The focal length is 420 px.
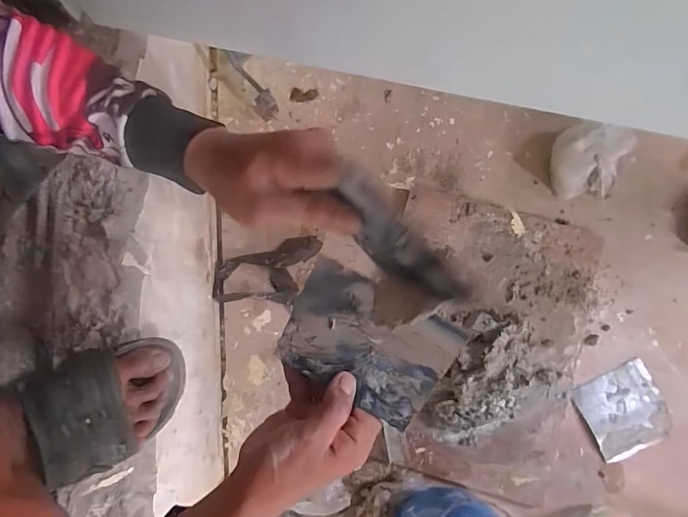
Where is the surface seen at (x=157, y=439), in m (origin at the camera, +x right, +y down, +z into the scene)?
(-0.237, 0.229, 0.533)

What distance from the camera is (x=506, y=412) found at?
27.56 inches

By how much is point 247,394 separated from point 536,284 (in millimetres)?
549

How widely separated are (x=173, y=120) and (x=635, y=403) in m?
0.826

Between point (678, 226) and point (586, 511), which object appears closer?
point (586, 511)

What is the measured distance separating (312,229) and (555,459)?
1.888 ft

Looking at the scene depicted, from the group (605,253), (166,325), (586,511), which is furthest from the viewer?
(605,253)

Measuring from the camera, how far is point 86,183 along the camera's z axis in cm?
53.8

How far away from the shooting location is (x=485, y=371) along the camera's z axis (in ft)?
2.186

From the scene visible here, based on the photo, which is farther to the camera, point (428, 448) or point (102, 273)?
point (428, 448)

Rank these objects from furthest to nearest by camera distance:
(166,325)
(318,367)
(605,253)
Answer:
(605,253) → (166,325) → (318,367)

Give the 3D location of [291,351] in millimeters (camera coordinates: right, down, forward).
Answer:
(-44, 78, 353)

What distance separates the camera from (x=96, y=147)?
0.310 m

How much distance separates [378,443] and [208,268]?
42.3cm

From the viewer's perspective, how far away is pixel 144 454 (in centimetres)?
51.7

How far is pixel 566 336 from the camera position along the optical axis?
2.430 ft

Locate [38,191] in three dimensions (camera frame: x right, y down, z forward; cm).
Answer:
(-37.5, -8.1, 51.4)

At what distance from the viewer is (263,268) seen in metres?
0.781

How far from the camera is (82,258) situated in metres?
0.514

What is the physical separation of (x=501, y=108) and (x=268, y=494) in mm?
760

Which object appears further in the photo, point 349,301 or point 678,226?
point 678,226

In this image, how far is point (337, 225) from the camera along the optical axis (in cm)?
27.0

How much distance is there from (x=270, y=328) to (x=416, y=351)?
0.458 m
